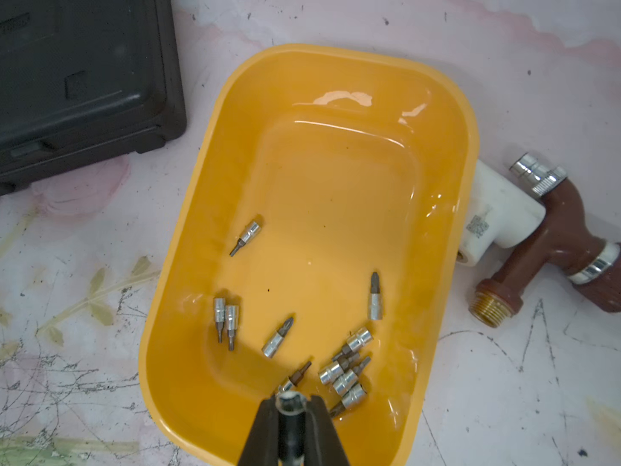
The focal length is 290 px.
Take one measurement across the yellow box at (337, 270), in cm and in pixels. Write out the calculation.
Physical span ~ 16.3 cm
Edge pixels: (174, 234), (446, 295)
Span in the image = sqrt((446 - 174)**2 + (295 - 234)**2) = 279 px
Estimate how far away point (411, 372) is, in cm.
15.9
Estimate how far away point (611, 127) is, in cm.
21.1
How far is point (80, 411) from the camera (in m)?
0.249
